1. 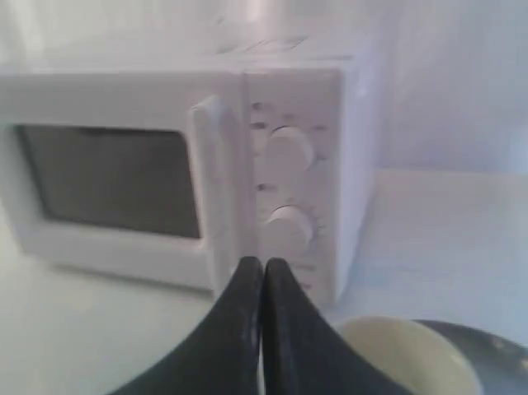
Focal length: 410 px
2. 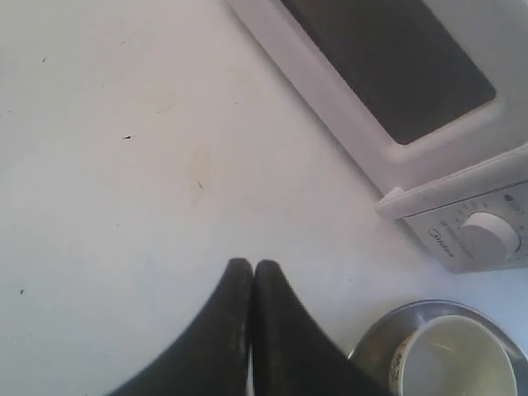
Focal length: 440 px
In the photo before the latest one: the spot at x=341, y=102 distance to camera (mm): 300
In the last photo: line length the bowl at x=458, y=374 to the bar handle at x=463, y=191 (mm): 203
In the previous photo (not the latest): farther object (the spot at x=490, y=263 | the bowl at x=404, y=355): spot at x=490, y=263
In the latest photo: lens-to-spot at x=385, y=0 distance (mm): 340
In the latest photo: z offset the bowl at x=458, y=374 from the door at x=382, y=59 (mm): 81
